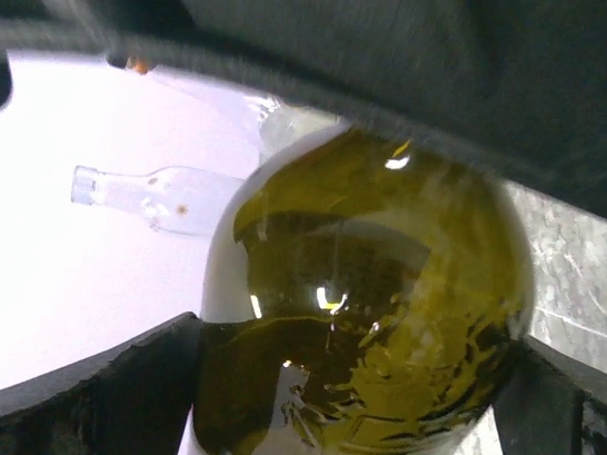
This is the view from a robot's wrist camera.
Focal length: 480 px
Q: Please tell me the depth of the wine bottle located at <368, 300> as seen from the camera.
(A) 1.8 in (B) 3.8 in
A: (B) 3.8 in
